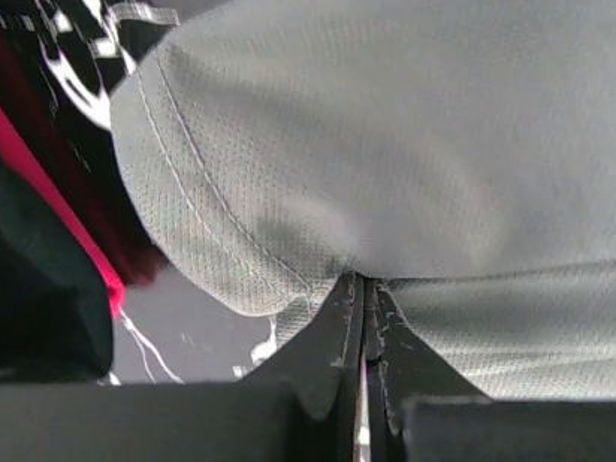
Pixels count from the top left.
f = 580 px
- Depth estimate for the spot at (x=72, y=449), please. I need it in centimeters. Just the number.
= 3
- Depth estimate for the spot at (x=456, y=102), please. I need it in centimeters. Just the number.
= 11
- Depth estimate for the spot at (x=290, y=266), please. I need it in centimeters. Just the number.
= 13
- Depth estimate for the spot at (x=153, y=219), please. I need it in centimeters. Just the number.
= 14
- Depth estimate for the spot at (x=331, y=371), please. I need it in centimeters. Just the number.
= 9
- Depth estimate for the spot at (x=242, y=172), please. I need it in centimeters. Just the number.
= 13
